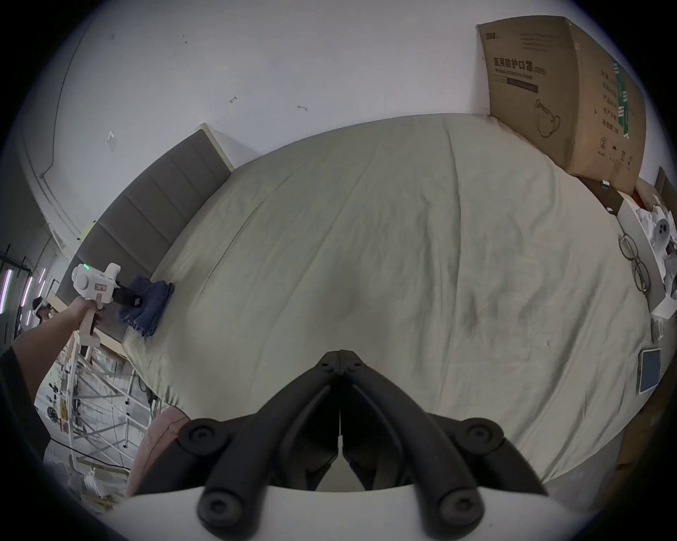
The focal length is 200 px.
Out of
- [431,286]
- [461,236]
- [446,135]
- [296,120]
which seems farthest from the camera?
[296,120]

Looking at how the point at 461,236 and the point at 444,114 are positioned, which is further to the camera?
the point at 444,114

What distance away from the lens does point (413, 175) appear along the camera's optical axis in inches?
15.23

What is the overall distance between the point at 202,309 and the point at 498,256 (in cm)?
53.1

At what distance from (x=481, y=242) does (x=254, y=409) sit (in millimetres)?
386

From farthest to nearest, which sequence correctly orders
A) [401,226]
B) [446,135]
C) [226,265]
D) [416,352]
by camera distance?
[446,135] > [226,265] > [401,226] > [416,352]

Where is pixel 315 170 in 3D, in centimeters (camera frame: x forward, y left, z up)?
(55.0, 6.8, 30.2)

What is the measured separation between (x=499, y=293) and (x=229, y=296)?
0.432 m

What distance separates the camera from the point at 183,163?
2.364 feet

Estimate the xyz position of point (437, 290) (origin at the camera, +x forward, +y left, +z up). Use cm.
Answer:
(22.7, -12.2, -2.5)

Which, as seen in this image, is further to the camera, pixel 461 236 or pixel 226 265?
pixel 226 265

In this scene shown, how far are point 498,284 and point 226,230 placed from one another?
2.053 feet

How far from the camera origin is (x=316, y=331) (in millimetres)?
247

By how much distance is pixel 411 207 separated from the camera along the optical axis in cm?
32.7

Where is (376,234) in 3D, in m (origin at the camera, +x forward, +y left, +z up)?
(0.313, -0.062, 0.058)

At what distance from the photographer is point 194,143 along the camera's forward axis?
763 mm

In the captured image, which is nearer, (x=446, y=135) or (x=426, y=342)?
(x=426, y=342)

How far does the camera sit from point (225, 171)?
0.999 m

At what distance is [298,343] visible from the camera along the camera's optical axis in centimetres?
24.5

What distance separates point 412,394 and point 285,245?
0.320 meters

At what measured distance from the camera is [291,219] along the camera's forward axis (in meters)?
0.422

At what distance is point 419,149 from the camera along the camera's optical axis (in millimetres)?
457

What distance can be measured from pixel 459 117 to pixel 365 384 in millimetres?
1012
